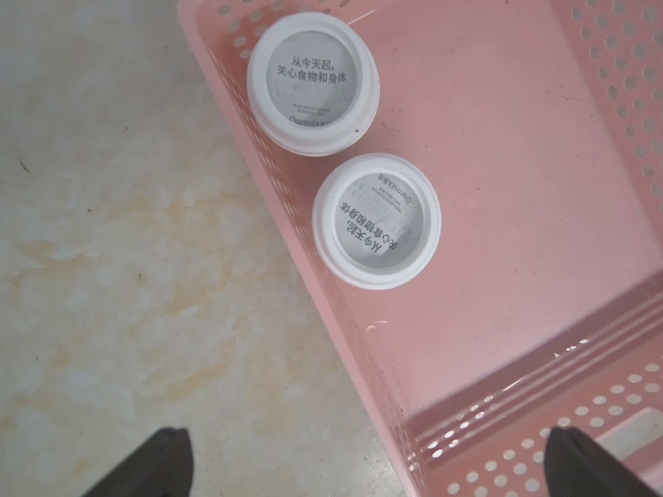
| the pink basket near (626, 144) forward separation from fingertips along the gripper's axis | 205mm |
| the pink basket lateral displacement from the gripper axis | Right 194mm |
| gripper-frame vertical shift to the pink basket | Up 10mm |
